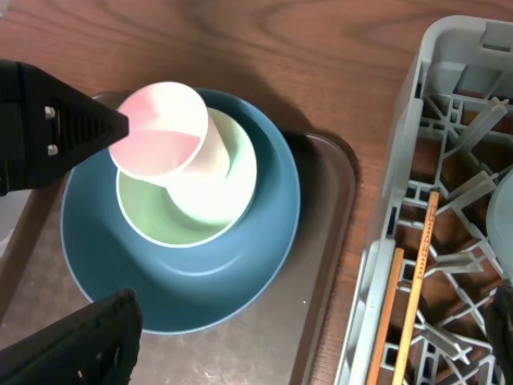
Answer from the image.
Lateral offset direction of the dark blue plate at pixel [196, 283] relative to the TCP: left or right?
left

How much further along its pointing direction must the tool tip go to reach the level of the dark blue plate at pixel [196, 283] (mm)? Just the number.
177

Compute the distance along the gripper's forward axis from the finger tips to the pink cup at pixel [170, 153]. (Unit: mm) Just the number.
182

How far is the pink cup at pixel [170, 153] laterally from where the fingertips are (mm)?
106 left

